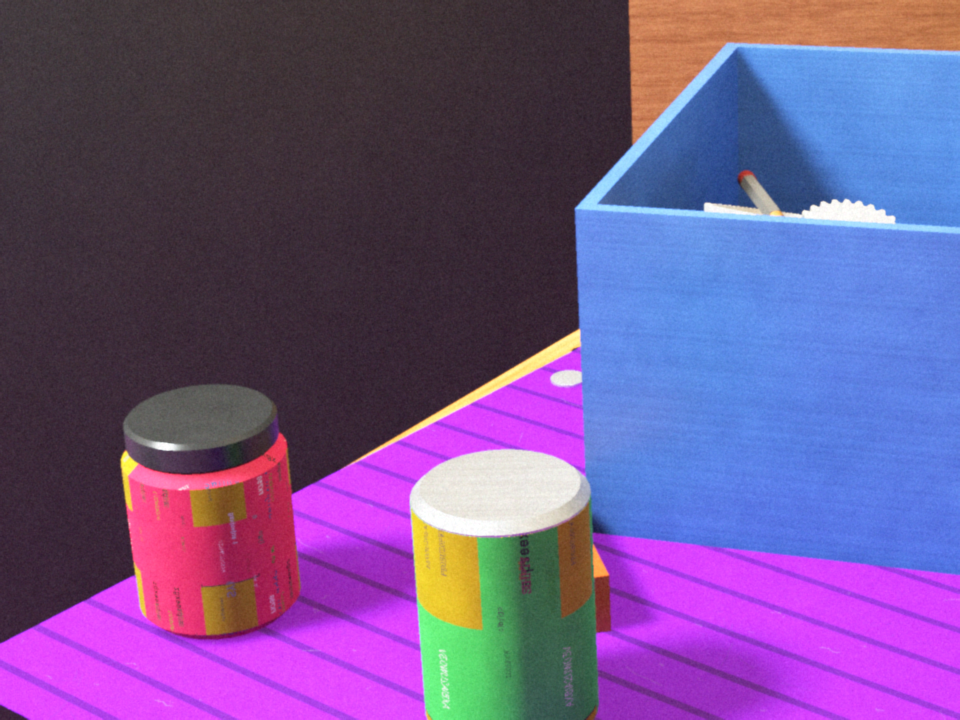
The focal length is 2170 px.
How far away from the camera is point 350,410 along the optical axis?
5.171 feet

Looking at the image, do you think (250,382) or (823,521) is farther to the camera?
(250,382)

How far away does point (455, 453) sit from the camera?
1173 mm

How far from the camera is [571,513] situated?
2.842 feet

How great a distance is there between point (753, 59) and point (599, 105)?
1.657ft

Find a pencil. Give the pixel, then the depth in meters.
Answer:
(758,194), 1.157 meters

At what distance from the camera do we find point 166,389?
1415 mm

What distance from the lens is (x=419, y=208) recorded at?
159.6cm

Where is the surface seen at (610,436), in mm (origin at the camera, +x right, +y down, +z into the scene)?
(63, 37, 1055)

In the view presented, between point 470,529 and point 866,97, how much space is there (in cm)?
50.2

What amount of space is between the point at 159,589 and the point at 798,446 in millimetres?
305

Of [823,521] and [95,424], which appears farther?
[95,424]

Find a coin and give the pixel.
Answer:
(567,378)

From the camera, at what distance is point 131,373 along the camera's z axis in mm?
1385

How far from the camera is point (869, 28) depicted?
157.22 inches

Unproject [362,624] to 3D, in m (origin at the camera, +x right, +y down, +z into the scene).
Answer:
(-0.055, 0.123, 1.008)

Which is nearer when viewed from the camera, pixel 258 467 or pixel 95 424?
pixel 258 467

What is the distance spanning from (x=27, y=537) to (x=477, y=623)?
0.544 m

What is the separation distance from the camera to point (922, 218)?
1265 millimetres
